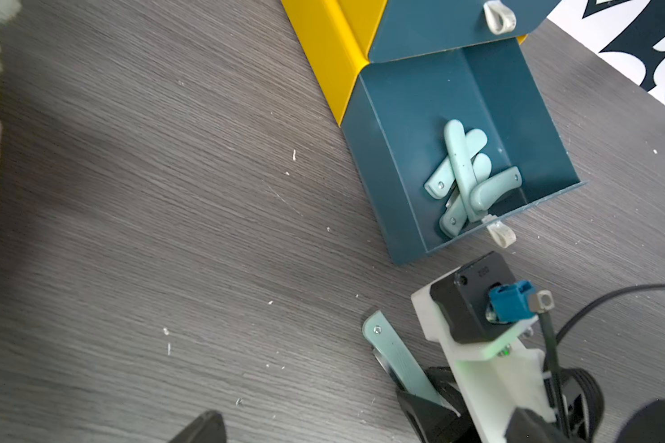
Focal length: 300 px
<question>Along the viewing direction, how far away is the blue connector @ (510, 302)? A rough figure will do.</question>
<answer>It's about 5 in away.</answer>
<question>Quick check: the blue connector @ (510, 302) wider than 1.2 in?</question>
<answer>no</answer>
